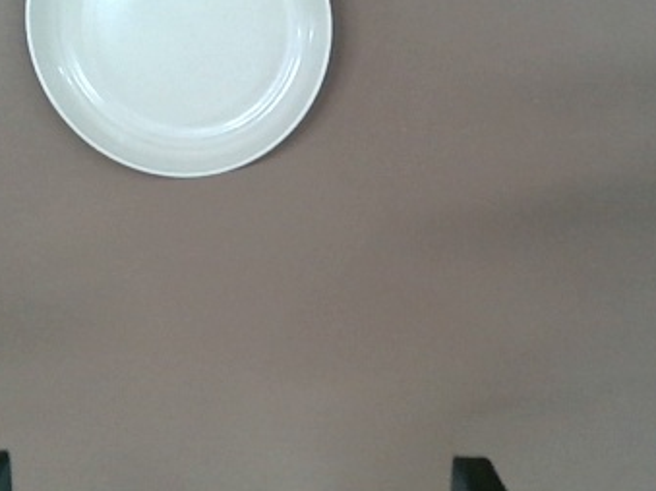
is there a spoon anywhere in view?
no, there's no spoon in view.

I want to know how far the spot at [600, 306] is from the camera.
Approx. 584 mm.

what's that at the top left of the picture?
a round whitish plate

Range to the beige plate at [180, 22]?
Approx. 489 mm.

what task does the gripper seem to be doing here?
it's hard to tell, but the open gripper is over a mostly bare surface with a plate on it, maybe about to pick something up or put something down.

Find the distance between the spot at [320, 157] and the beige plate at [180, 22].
Approx. 134 mm.

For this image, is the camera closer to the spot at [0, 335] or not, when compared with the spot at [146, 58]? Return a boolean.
False

